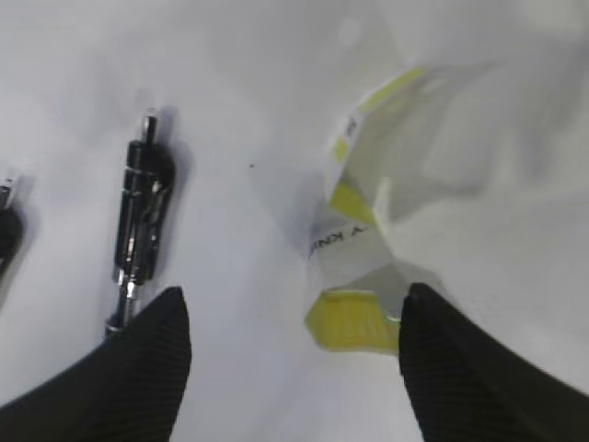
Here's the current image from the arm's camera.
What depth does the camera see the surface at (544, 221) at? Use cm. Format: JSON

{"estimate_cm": 15.8}

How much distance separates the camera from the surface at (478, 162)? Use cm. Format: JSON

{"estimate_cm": 15.2}

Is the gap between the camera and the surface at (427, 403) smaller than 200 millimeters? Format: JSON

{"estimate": true}

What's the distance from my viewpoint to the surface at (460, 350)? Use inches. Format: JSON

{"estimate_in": 3.4}

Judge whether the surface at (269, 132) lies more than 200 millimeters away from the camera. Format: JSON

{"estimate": false}

